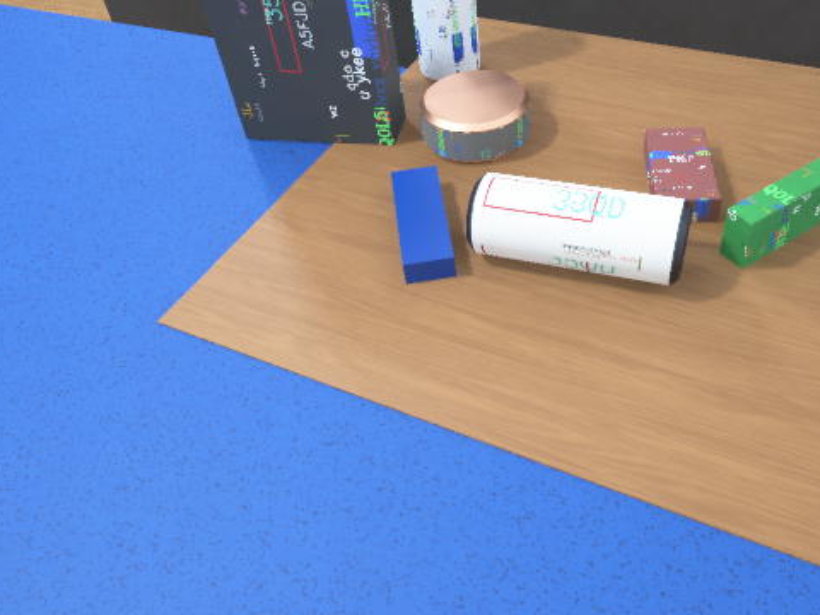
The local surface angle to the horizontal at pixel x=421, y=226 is 0°.
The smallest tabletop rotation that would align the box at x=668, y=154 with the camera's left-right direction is 84°.
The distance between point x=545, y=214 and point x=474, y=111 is 14.6 centimetres.
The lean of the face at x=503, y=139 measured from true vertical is 0°.
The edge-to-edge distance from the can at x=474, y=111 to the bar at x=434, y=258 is 2.5 centimetres.
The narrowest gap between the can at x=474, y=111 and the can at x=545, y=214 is 6.4 centimetres.
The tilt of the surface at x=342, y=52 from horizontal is 90°.
